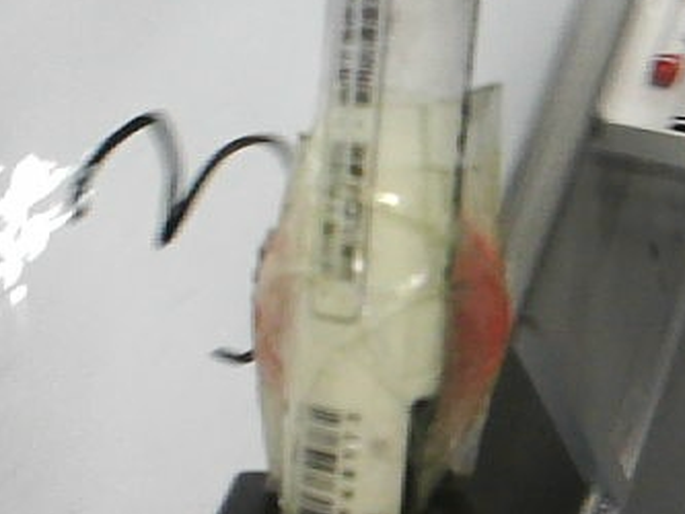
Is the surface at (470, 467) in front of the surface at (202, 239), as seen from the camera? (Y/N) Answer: Y
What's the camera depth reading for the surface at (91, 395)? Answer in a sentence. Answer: In this image, the depth of the surface at (91, 395) is roughly 24.9 cm.
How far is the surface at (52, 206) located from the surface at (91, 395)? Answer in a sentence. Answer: The distance from the surface at (52, 206) to the surface at (91, 395) is 4.7 cm.
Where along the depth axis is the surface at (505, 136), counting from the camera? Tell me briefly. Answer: The depth of the surface at (505, 136) is 31.9 cm.
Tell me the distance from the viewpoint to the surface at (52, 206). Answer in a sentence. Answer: Relative to the camera, the surface at (52, 206) sits at a depth of 24.9 cm.
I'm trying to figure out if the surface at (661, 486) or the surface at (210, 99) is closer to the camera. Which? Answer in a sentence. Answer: For the surface at (661, 486) versus the surface at (210, 99), closer to the camera is the surface at (210, 99).
